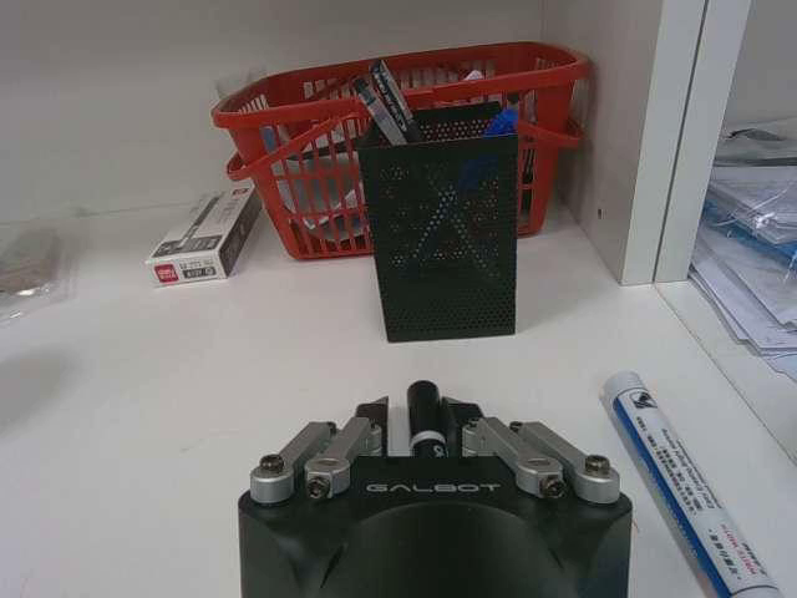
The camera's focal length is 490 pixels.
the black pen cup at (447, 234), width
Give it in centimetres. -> 6.9 cm
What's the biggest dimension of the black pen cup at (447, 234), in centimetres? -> 12.8 cm
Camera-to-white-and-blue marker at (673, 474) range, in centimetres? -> 16.9 cm
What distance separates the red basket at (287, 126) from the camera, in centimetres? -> 30.2 cm
